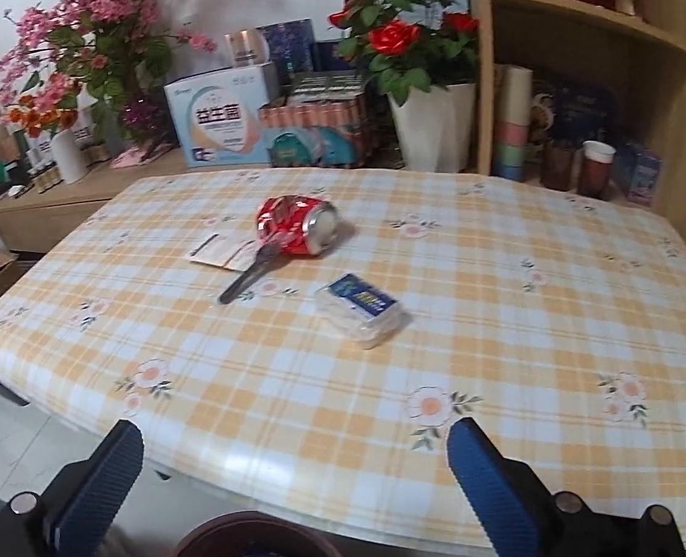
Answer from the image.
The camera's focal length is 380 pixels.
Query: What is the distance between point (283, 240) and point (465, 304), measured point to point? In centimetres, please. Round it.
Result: about 23cm
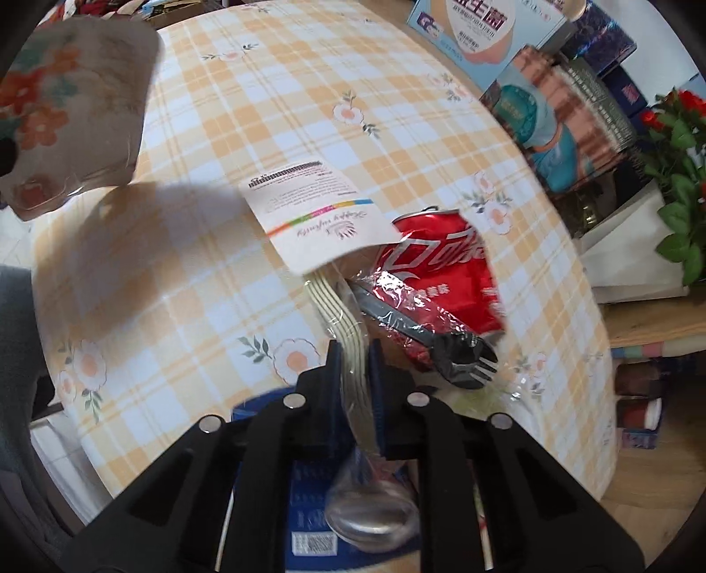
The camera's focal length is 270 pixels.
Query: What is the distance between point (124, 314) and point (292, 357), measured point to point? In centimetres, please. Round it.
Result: about 13cm
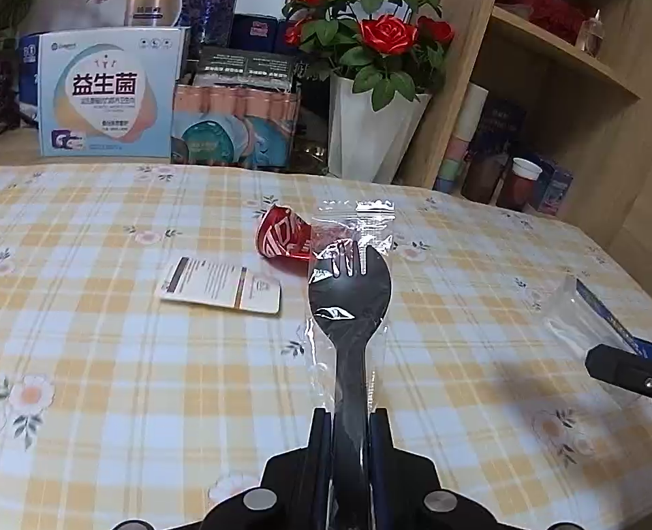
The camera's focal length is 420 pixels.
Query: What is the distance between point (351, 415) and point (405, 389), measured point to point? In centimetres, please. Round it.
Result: about 23cm
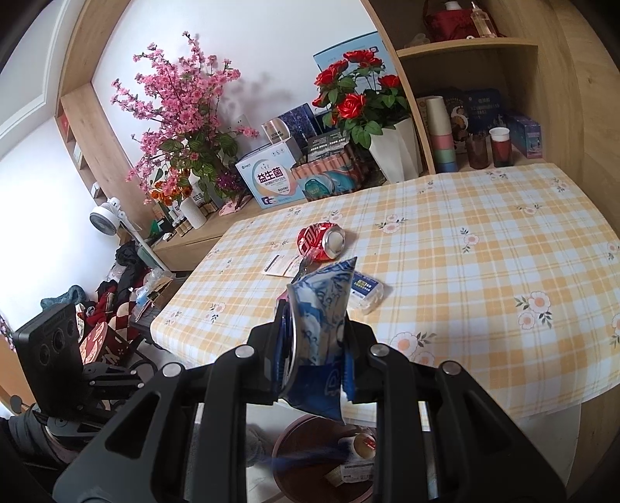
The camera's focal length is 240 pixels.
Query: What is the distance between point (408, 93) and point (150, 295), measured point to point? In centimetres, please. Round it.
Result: about 148cm
